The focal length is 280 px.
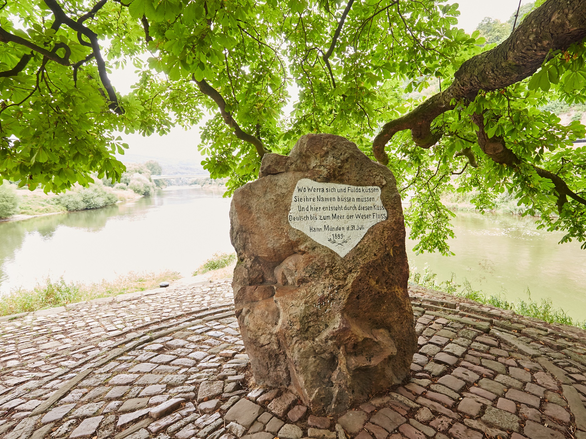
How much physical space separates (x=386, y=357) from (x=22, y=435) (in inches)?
135

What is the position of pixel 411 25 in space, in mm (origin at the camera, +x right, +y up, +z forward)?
(1591, 2582, 3628)

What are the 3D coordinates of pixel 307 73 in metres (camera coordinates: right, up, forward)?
(0.26, 2.26, 4.36)

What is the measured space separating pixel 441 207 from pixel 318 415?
551cm

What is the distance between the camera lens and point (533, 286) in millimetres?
8255

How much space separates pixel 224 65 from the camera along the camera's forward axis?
14.3ft

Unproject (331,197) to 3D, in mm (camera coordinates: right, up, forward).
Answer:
(436, 231, 3001)

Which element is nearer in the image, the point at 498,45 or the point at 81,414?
the point at 498,45

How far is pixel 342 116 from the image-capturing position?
4.09 metres

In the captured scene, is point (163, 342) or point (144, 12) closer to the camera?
point (144, 12)

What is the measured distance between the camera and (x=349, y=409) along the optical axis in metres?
2.65

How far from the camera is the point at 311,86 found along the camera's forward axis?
4374 mm

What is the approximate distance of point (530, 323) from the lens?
404 centimetres

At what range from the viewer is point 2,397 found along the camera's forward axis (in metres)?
3.36

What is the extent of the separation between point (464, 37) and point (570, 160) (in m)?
2.50

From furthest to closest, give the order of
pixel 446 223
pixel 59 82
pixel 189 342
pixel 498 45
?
pixel 446 223
pixel 189 342
pixel 59 82
pixel 498 45

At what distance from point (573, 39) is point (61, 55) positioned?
4145mm

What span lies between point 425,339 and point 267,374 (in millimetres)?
2295

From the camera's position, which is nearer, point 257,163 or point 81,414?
point 81,414

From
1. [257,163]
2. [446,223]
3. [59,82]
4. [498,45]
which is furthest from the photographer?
[446,223]

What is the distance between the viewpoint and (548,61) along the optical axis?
1678 mm

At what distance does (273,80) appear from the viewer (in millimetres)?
4557

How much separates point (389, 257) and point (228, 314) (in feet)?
11.0
